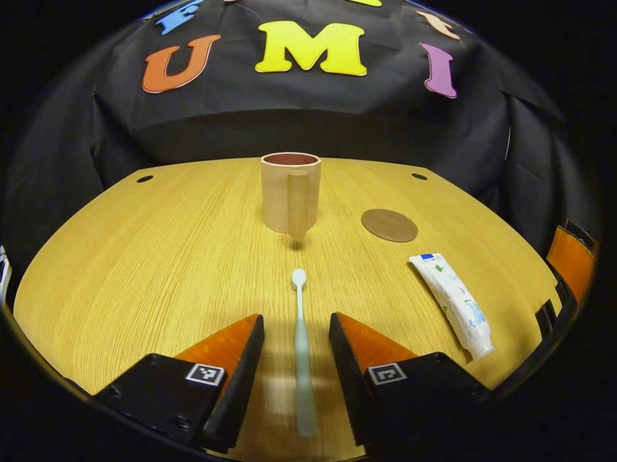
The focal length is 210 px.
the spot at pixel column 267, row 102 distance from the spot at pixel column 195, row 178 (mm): 321
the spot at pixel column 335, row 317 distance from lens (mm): 138
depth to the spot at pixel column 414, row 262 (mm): 221
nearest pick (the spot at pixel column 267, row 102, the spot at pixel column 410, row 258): spot at pixel column 410, row 258
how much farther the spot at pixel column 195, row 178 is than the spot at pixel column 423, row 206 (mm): 61
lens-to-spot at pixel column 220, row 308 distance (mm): 163
